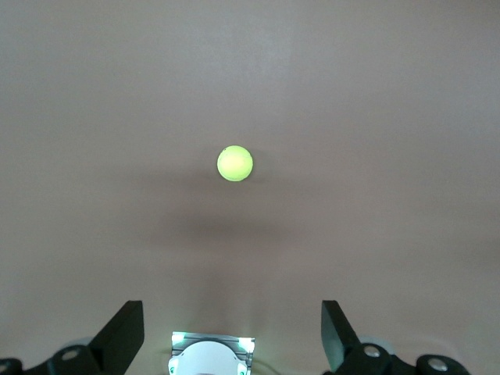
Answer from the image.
Input: How far the fingers are from the tennis ball at (235, 162)? Roughly is fine. Don't use digits.
Output: forty centimetres
